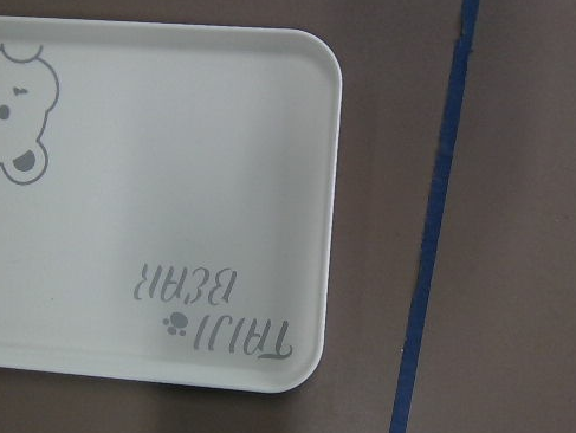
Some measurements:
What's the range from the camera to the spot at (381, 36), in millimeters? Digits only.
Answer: 339
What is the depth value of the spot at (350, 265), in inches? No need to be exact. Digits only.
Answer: 13
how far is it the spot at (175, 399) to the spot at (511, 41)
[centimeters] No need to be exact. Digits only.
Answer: 31
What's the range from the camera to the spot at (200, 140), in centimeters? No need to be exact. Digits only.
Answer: 35
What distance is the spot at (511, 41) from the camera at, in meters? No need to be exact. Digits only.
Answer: 0.33
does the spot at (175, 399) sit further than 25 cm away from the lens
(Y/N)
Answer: Y.
